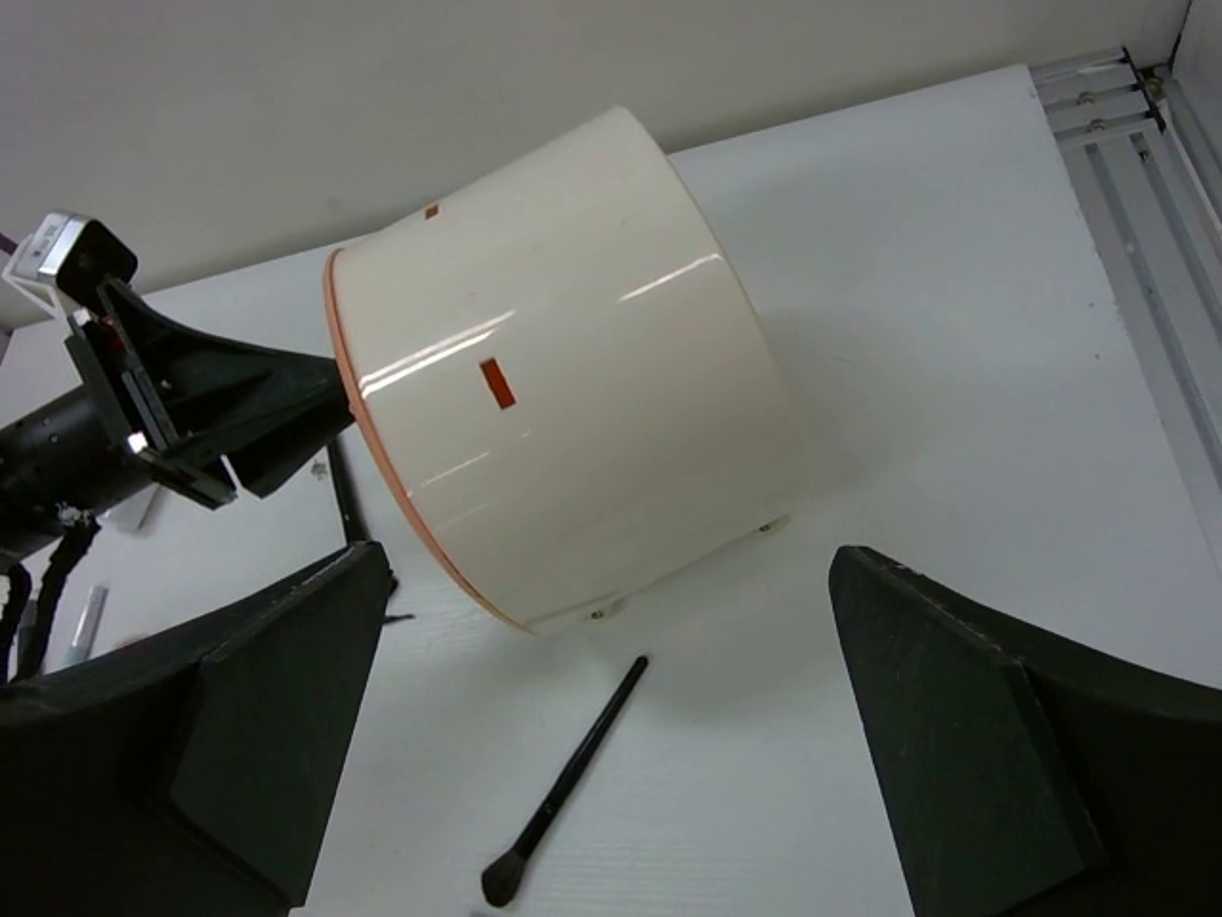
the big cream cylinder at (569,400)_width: 16 cm
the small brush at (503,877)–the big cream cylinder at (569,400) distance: 32 cm
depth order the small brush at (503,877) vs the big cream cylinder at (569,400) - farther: The small brush
